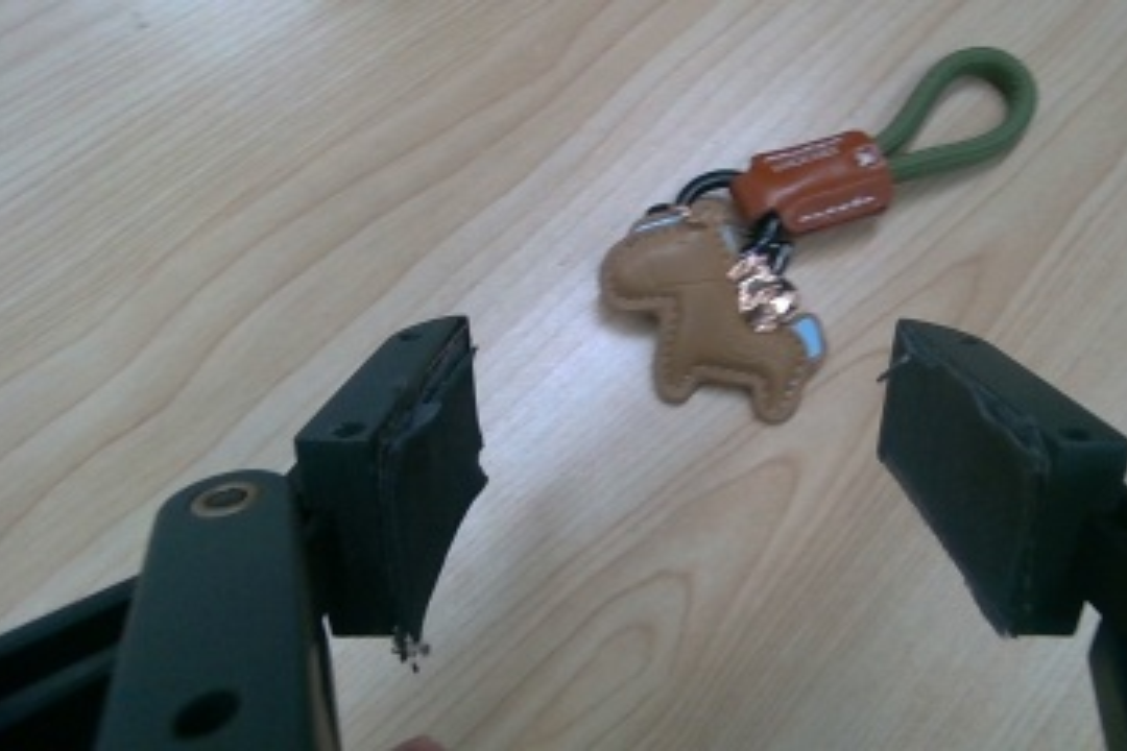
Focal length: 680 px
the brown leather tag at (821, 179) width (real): 2.2 cm
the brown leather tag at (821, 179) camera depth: 17.0 cm
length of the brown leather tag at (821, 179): 3.9 cm
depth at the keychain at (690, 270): 16.1 cm
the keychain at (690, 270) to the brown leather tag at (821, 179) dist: 4.3 cm
